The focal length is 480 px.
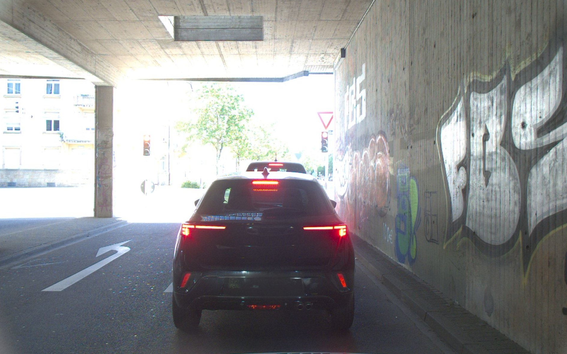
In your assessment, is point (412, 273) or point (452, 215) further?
point (412, 273)

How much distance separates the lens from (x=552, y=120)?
378 centimetres

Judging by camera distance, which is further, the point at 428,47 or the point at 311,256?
the point at 428,47

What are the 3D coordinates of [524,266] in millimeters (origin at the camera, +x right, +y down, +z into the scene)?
(2101, 747, 4178)

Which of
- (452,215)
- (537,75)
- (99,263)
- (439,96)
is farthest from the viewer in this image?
(99,263)

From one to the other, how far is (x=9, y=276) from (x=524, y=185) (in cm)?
683

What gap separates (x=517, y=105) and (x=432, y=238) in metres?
2.61

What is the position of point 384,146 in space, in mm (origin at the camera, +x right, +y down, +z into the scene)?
(1922, -555, 9137)

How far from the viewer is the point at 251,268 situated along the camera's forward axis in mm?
4198

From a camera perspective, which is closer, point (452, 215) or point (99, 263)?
point (452, 215)

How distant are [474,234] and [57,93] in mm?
50016

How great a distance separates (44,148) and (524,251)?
49.9 meters

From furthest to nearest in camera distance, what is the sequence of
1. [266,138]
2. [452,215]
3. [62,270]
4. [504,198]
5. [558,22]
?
[266,138] > [62,270] > [452,215] > [504,198] > [558,22]

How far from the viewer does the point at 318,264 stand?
170 inches

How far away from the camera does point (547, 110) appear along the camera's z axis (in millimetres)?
3796

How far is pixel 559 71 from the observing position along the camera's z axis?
3658 millimetres

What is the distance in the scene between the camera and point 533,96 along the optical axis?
13.1ft

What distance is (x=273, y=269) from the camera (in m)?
4.26

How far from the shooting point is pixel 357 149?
1180 centimetres

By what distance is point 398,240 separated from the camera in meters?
8.17

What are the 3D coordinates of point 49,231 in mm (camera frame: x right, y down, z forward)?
(-5633, 1255, 11626)

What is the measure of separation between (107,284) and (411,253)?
4.48 metres

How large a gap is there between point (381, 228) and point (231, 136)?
171 ft
